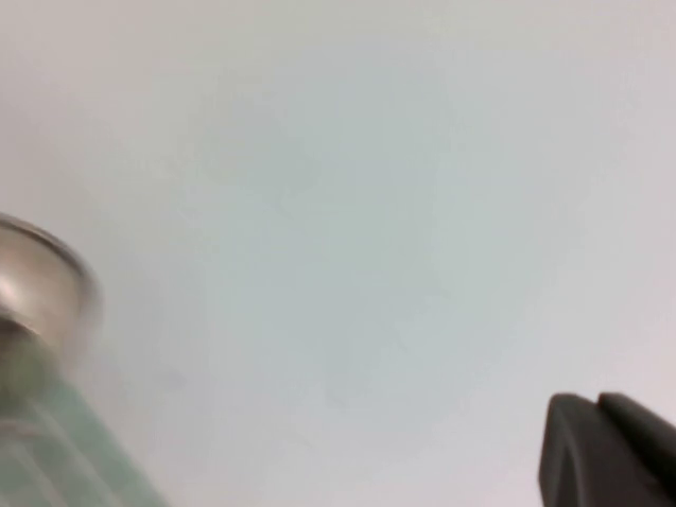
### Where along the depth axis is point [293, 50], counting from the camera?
0.477 m

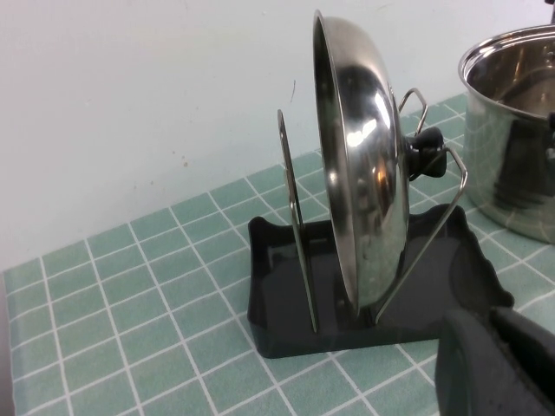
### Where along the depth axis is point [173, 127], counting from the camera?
0.539 m

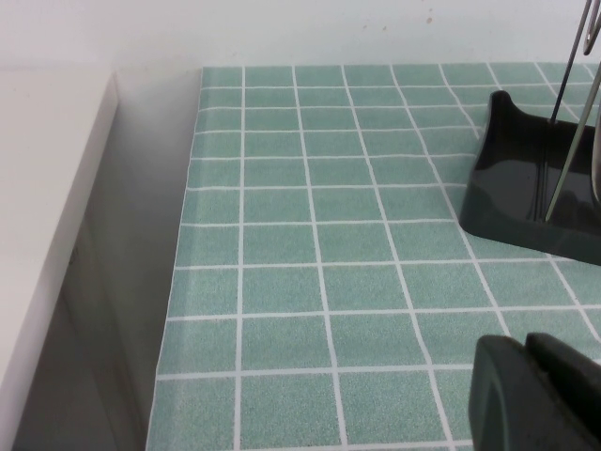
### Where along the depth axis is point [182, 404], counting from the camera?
0.263 m

